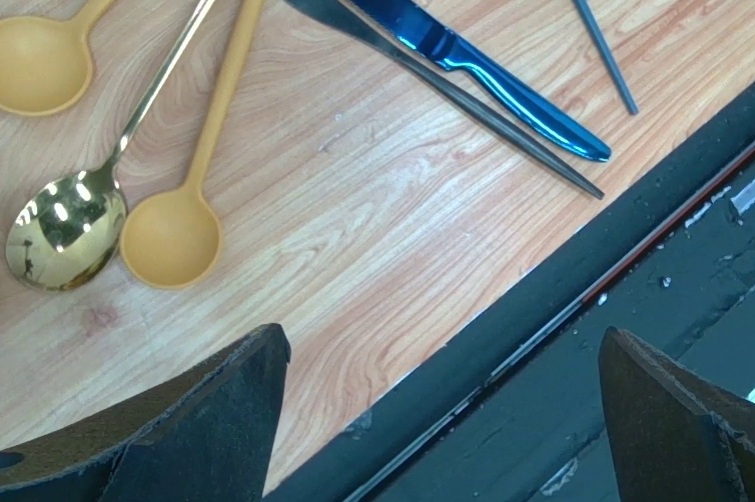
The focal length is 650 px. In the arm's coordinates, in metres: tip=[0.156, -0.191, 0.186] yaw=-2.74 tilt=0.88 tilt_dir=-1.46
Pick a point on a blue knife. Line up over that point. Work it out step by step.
Blue knife: at (443, 39)
Spot straight below the gripper: (327, 283)
Offset right in the picture ≈ 0.057 m
Offset up in the picture ≈ 0.121 m
Picture right, in the arm's axes = (cos(yaw), sin(yaw)) = (cos(-2.74), sin(-2.74)) = (-0.920, -0.391)
Picture up, in the arm's axes = (-sin(yaw), cos(yaw)) = (0.391, -0.920)
Move = offset right × picture right + offset up × picture up = 0.057 × (-0.920, -0.391) + 0.121 × (0.391, -0.920) = (-0.005, -0.134) m
Target = tip + move = (0.156, -0.191) + (-0.005, -0.134) = (0.151, -0.325) m
Length of the move = √((-0.005)² + (-0.134)²) = 0.134 m
Already lined up (within 0.02 m)? 0.134 ≥ 0.02, so no
